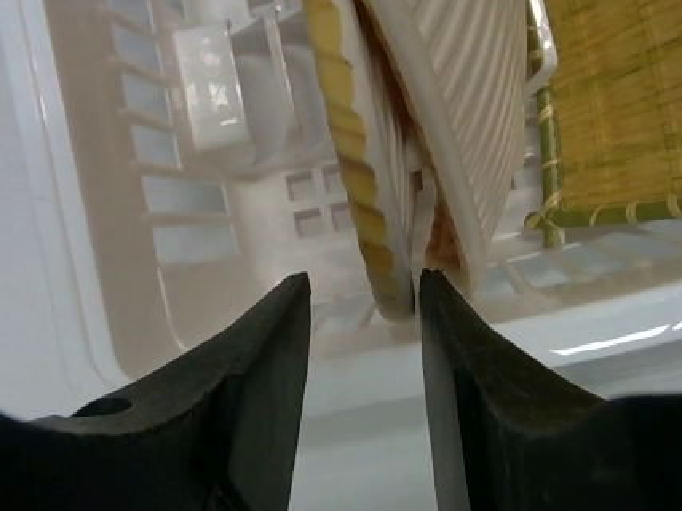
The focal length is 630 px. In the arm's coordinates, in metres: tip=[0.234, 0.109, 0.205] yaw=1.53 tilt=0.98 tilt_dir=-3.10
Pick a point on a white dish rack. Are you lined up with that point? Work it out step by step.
White dish rack: at (208, 170)
Spot straight below the gripper: (364, 288)
Offset right in the picture: about -0.092 m
Offset up in the picture: about 0.051 m
Picture right, in the arm's axes = (cos(yaw), sin(yaw)) = (cos(1.53), sin(1.53)) = (0.041, 0.999)
Picture up, in the arm's axes = (-sin(yaw), cos(yaw)) = (-0.999, 0.041)
Move = offset right * picture right + offset up * picture up = -0.092 * (0.041, 0.999) + 0.051 * (-0.999, 0.041) = (-0.055, -0.090) m
New position = tip + move = (0.234, 0.109) + (-0.055, -0.090) = (0.179, 0.019) m
Length of the move = sqrt((-0.055)^2 + (-0.090)^2) = 0.105 m
Lined up (within 0.02 m)? 0.105 >= 0.02, so no
